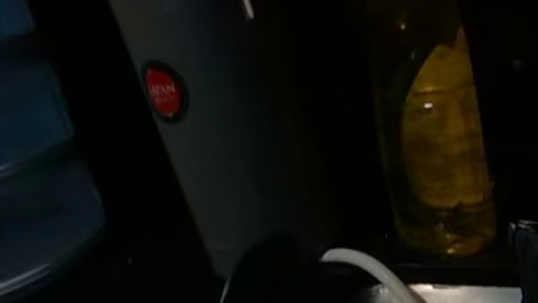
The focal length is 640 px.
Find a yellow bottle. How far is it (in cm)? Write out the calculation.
Pixel: (424, 83)
Edges: (373, 78), (470, 62)
Apparent size = sqrt((470 - 373)^2 + (78 - 62)^2) = 98 px
Physical size ≈ 7.0 cm
Distance = focal length * physical size / apparent size = 640 * 7.0 / 98 = 45.7 cm
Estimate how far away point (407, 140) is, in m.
0.467
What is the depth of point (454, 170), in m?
0.455
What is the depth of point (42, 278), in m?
0.555
